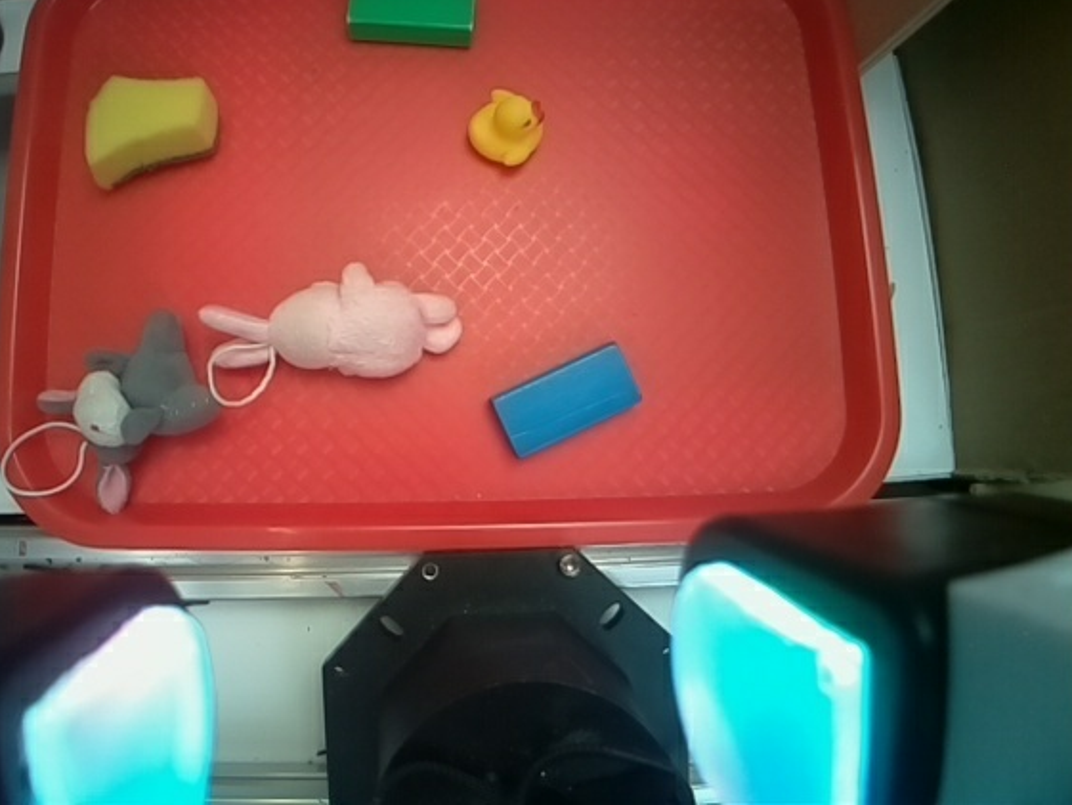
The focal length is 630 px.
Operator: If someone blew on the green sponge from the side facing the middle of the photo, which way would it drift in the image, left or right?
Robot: left
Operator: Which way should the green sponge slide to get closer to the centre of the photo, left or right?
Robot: right
